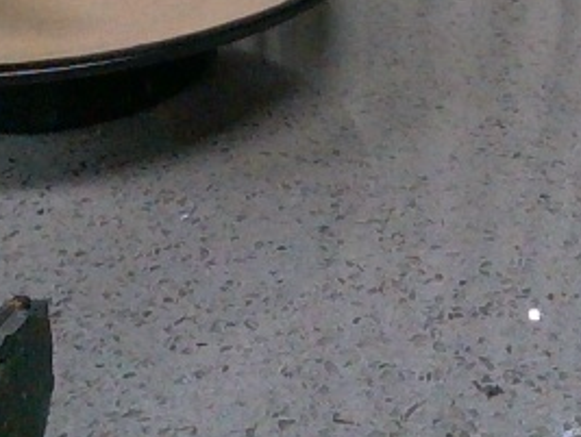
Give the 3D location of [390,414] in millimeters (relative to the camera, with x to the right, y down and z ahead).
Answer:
(19, 37, 169)

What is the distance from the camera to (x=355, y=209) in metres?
0.225

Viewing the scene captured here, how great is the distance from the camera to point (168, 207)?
22.6 centimetres

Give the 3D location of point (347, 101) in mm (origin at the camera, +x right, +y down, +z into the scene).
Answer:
(18, -37, 273)

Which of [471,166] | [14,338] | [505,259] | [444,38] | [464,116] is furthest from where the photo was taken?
[444,38]

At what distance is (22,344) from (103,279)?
109 mm

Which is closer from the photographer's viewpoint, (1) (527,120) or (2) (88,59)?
(2) (88,59)

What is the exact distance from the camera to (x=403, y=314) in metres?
0.192

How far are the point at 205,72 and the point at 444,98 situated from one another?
3.13 inches

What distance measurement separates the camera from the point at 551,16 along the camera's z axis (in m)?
0.329

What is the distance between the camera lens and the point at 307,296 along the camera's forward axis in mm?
197

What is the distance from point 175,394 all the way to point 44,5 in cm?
17.6

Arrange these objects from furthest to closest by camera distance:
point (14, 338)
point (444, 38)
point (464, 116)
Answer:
point (444, 38)
point (464, 116)
point (14, 338)

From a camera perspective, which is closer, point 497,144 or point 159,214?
point 159,214

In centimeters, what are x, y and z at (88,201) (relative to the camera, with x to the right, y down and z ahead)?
(-5.3, -0.5, 22.8)

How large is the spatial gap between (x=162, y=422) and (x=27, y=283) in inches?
2.15

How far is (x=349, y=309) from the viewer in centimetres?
19.3

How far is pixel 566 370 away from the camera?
0.583 feet

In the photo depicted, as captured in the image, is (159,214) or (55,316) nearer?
(55,316)

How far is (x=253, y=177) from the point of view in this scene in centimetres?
23.7

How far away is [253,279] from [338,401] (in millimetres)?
41

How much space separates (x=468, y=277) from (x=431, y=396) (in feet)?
0.127

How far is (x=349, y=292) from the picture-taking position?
0.198 meters
